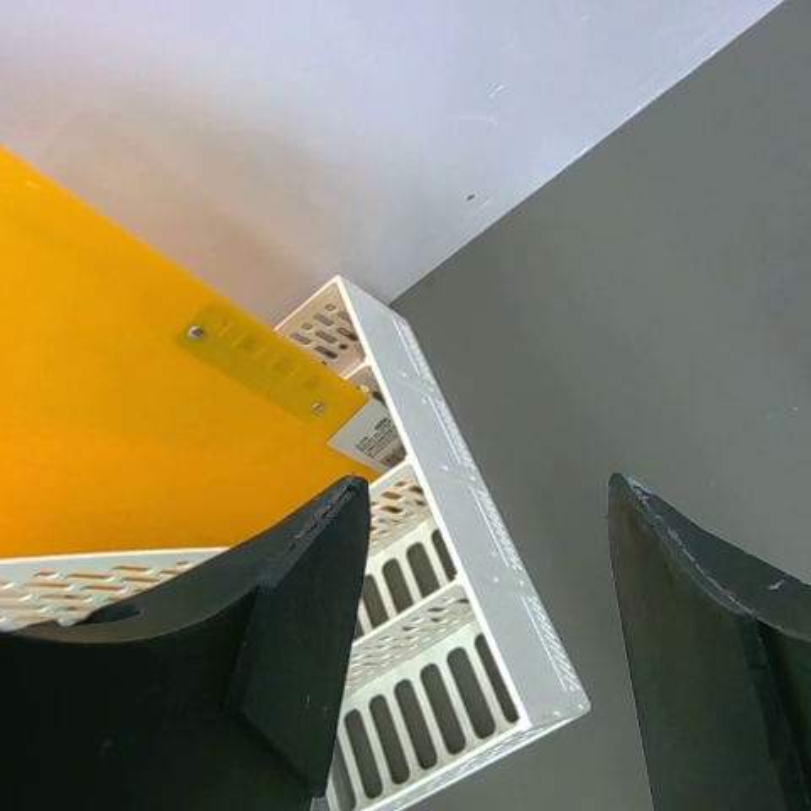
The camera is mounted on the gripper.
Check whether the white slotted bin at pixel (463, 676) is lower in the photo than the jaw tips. Yes.
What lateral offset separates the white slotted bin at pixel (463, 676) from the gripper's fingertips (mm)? Left by 13 millimeters.
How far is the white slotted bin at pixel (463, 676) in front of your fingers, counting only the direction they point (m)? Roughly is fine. 0.06 meters.
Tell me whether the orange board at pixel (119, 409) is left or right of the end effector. Left.
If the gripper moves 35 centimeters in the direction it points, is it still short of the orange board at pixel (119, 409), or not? No.
